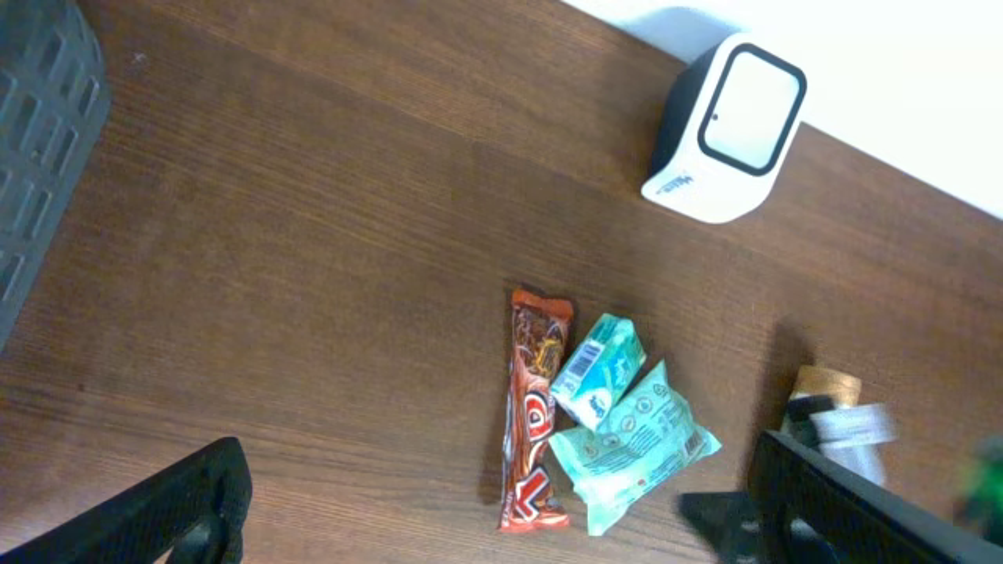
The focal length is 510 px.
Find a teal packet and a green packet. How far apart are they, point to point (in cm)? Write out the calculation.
Teal packet: pixel (601, 368), depth: about 37.8 cm
Green packet: pixel (649, 439), depth: about 38.2 cm
Offset in the image plane: about 6.6 cm
Depth offset = 38.2 - 37.8 = 0.4 cm
Distance = sqrt(offset in the image plane^2 + depth offset^2) = sqrt(6.6^2 + 0.4^2) = 6.6 cm
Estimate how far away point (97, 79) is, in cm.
29.2
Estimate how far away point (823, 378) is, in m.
0.44
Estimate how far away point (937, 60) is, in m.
0.40
